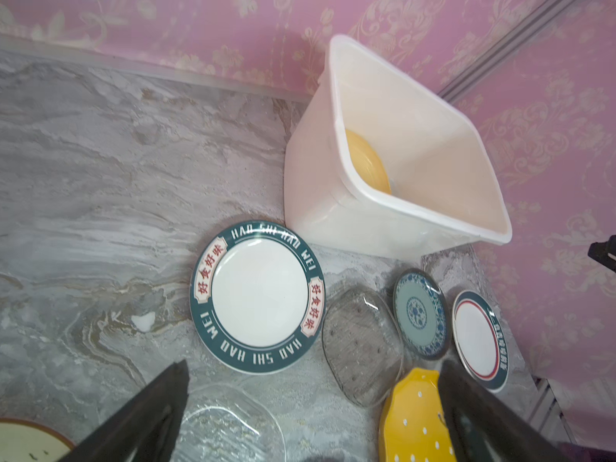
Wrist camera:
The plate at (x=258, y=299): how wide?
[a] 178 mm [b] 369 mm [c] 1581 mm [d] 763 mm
a
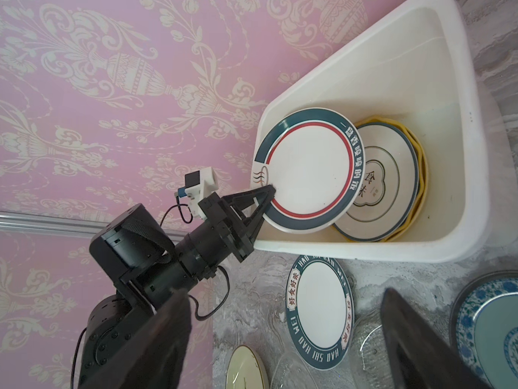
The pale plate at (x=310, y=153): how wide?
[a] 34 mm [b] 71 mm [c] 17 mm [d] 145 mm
d
